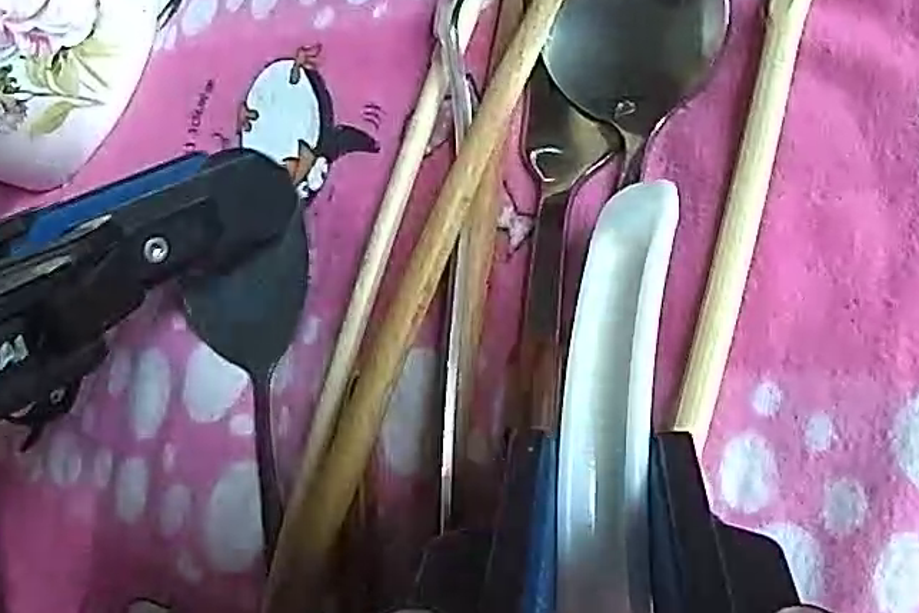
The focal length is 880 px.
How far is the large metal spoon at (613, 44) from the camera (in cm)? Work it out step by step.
True span: about 3.2 cm
Opposite edges: (552, 34), (714, 61)
Span in the image = sqrt((714 - 552)^2 + (61 - 34)^2) = 164 px
Depth = focal length * true span / span in the image = 880 * 3.2 / 164 = 17.2 cm
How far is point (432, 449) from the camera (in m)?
0.160
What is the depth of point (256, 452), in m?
0.179
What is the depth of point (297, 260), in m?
0.190
